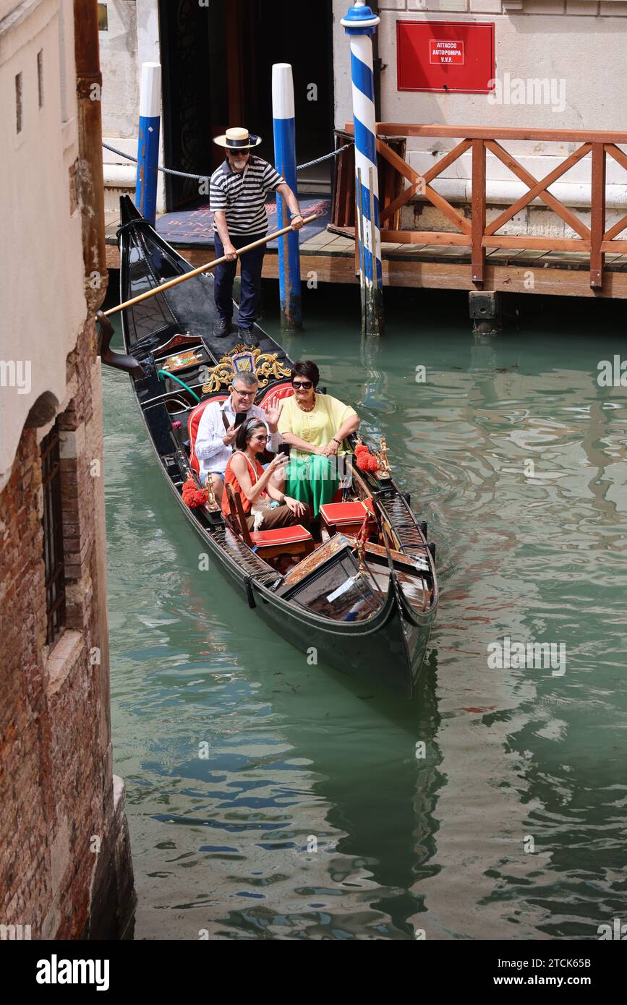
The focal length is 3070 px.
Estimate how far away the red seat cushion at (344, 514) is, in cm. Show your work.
Opposite edges: (320, 516), (374, 509)
Actual size ≈ 25.4 cm
Apparent size = √((374 − 320)² + (516 − 509)²) = 54 px
Distance = focal length × actual size ÷ apparent size = 3070 × 25.4 ÷ 54 = 1444.0 cm
